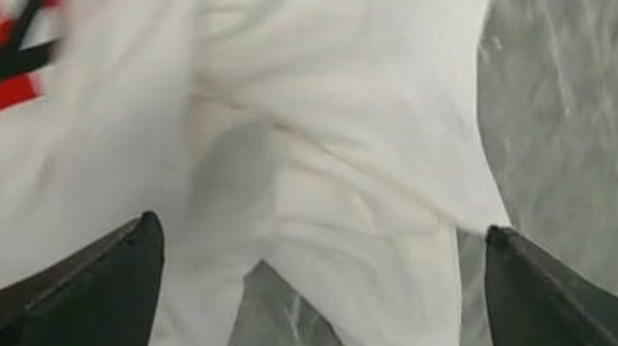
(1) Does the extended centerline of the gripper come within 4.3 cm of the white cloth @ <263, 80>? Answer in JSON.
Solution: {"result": false}
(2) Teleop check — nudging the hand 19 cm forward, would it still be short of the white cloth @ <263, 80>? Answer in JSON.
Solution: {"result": false}
